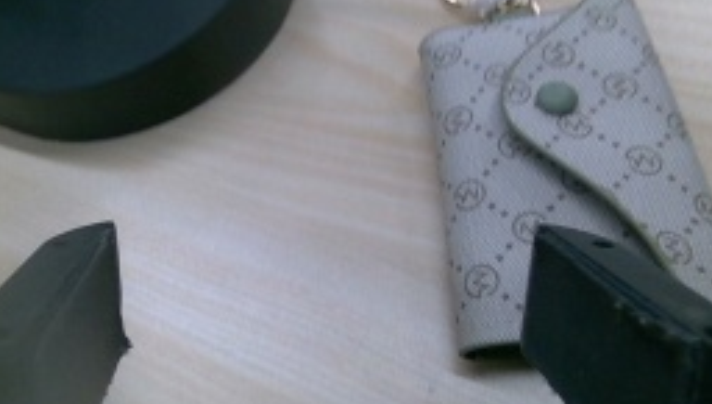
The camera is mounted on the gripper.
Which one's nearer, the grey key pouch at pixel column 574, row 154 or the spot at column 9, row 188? the grey key pouch at pixel column 574, row 154
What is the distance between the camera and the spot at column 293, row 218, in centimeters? 18.9 centimeters
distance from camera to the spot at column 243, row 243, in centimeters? 18.6 centimeters
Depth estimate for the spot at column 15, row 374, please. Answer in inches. 2.4 inches
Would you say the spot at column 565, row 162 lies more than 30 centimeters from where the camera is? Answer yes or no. no
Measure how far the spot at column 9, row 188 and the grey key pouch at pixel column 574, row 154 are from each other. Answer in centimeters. 18.6 centimeters
